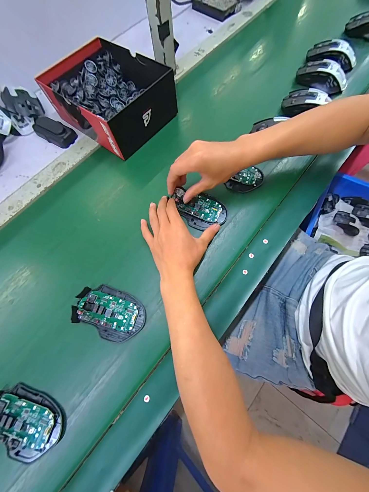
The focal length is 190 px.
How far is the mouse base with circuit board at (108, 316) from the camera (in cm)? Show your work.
Endpoints: (75, 297), (144, 325)
Actual size ≈ 12.1 cm
Apparent size = sqrt((144 - 75)^2 + (325 - 297)^2) = 74 px
Distance = focal length * actual size / apparent size = 190 * 12.1 / 74 = 31.1 cm
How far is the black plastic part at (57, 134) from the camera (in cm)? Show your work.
Endpoints: (34, 120), (74, 143)
Actual size ≈ 10.9 cm
Apparent size = sqrt((74 - 34)^2 + (143 - 120)^2) = 46 px
Distance = focal length * actual size / apparent size = 190 * 10.9 / 46 = 45.0 cm
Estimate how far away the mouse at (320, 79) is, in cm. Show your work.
Endpoints: (298, 68), (346, 84)
Actual size ≈ 12.2 cm
Apparent size = sqrt((346 - 298)^2 + (84 - 68)^2) = 51 px
Distance = focal length * actual size / apparent size = 190 * 12.2 / 51 = 45.5 cm
